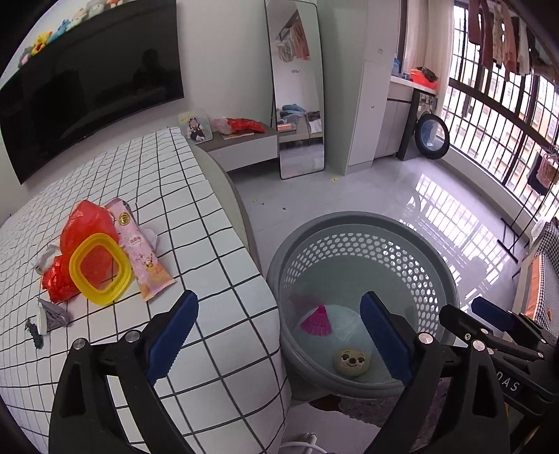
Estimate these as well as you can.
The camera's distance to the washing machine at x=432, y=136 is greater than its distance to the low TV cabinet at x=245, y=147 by 48.6 centimetres.
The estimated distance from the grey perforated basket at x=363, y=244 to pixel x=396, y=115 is 192.0 centimetres.
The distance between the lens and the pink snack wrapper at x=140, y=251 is 18.7 centimetres.
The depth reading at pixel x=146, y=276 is 18.5 centimetres.
